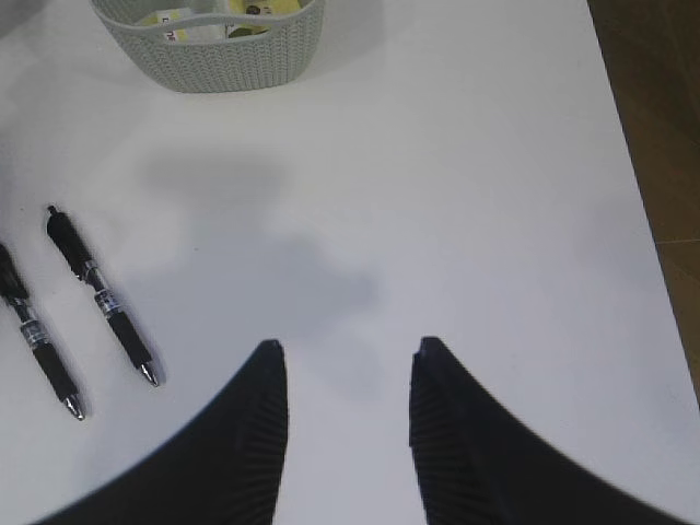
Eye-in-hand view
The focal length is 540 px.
Looking down the gripper's axis, the fingertips are behind the basket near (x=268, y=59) by eleven inches.
To reach the basket, the hand has to go left.
Depth-wise, along the approach, the black pen near (x=61, y=230) lies in front of the fingers by ten inches.
